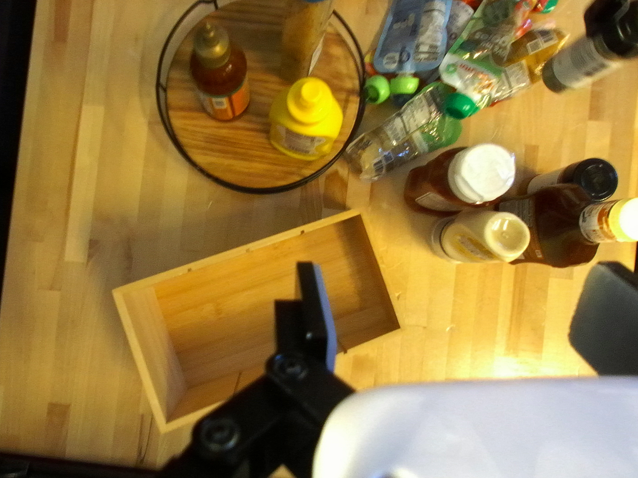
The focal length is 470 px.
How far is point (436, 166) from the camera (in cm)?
46.7
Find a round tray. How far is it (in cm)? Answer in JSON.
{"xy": [225, 148], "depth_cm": 55.2}
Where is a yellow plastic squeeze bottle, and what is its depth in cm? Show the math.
Location: (306, 114)
Endpoints: (271, 106), (339, 129)
Span in pixels = sqrt((339 - 271)**2 + (129 - 106)**2) = 72 px
True span ~ 6.9 cm
Distance = focal length * true span / span in pixels = 470 * 6.9 / 72 = 45.0 cm
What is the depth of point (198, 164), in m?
0.555
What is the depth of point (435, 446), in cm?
7.0
